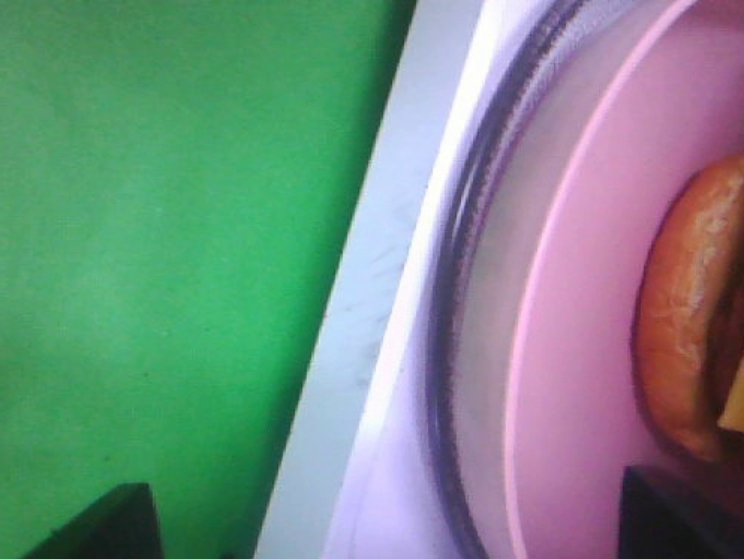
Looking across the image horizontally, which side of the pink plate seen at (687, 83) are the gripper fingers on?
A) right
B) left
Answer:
B) left
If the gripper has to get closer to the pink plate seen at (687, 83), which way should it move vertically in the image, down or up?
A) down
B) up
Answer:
B) up
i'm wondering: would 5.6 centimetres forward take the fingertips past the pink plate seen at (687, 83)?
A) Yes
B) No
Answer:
B) No
